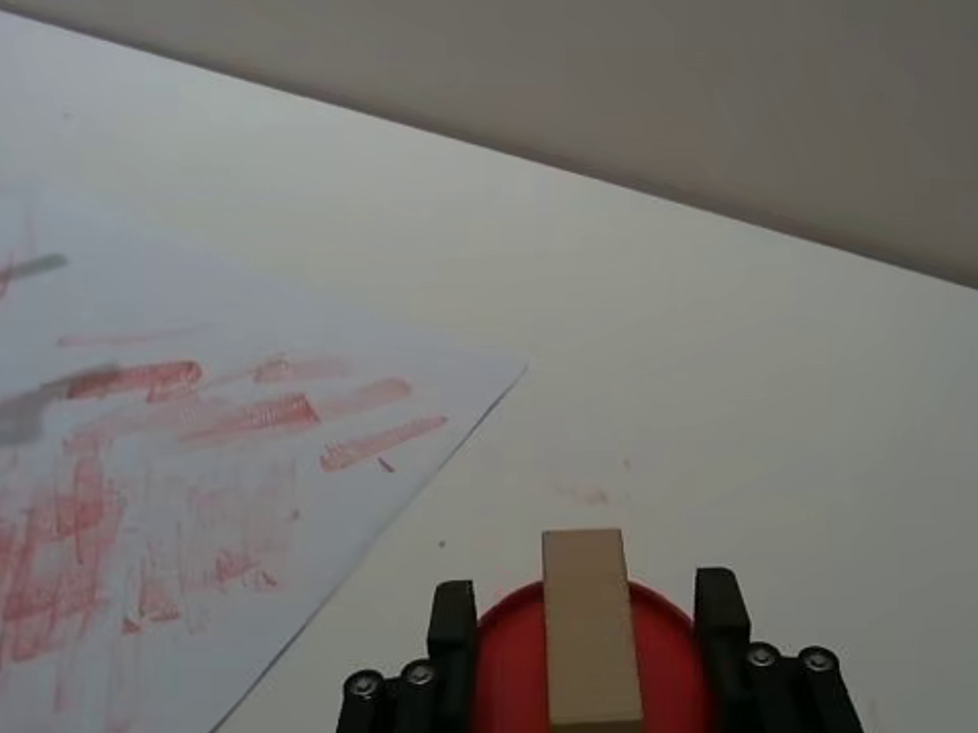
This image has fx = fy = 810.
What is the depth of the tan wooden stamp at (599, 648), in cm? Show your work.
Actual span ≈ 1.7 cm
Opposite edges: (546, 651), (635, 647)
Span in pixels = √((635 - 546)² + (651 - 647)²) = 89 px
Depth = focal length · actual span / span in pixels = 810 · 1.7 / 89 = 15.5 cm
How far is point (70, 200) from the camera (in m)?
0.360
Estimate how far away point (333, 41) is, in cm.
42.9
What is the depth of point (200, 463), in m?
0.248
